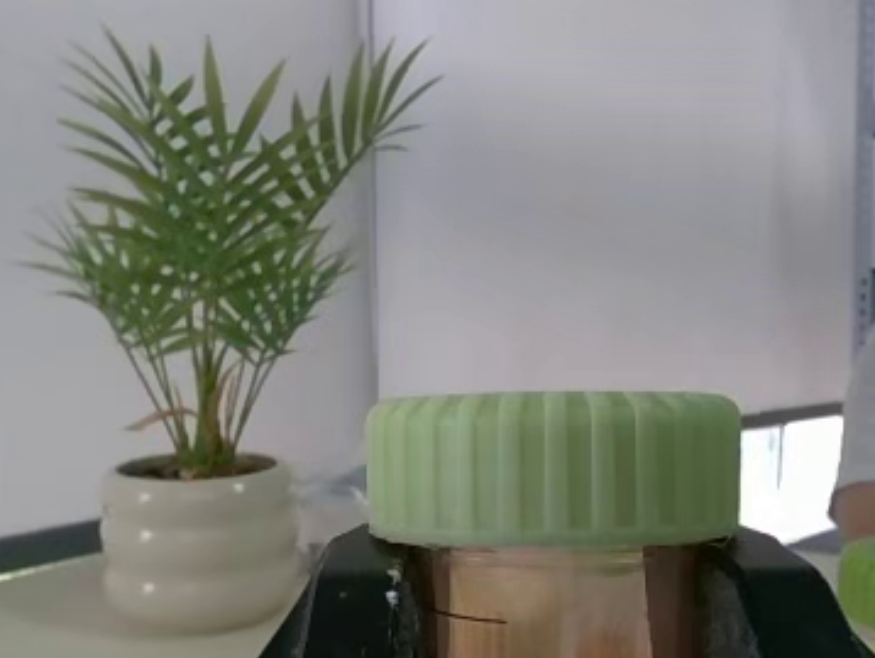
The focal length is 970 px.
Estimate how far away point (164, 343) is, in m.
0.471
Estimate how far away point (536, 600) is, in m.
0.079
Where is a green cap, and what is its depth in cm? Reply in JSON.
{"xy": [521, 465], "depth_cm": 7.4}
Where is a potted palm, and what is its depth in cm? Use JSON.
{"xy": [199, 250], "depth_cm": 44.9}
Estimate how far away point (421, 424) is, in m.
0.077
